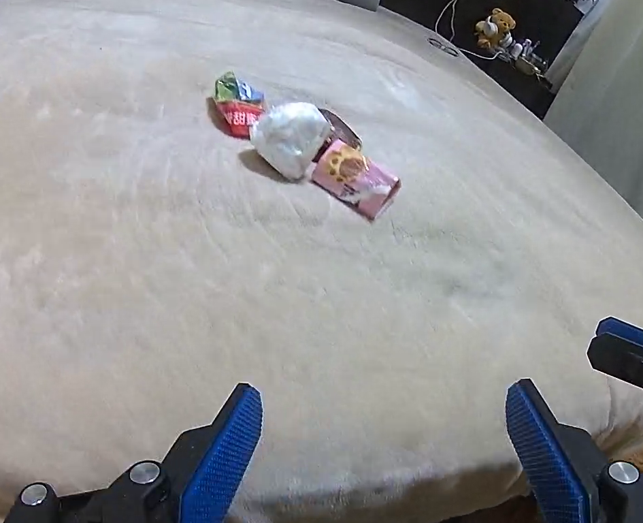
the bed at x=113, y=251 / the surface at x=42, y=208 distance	2in.
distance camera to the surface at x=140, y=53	14in.
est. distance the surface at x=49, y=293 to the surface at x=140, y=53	11in.
